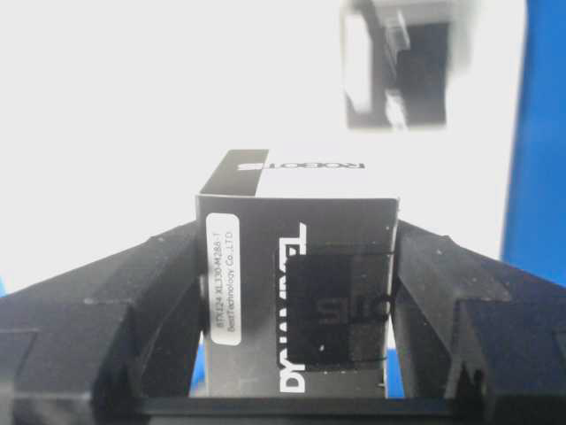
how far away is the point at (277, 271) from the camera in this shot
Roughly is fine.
14 cm
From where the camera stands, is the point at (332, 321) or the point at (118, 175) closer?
the point at (332, 321)
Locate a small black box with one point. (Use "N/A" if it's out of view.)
(297, 266)
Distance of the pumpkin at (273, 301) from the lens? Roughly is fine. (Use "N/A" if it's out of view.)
N/A
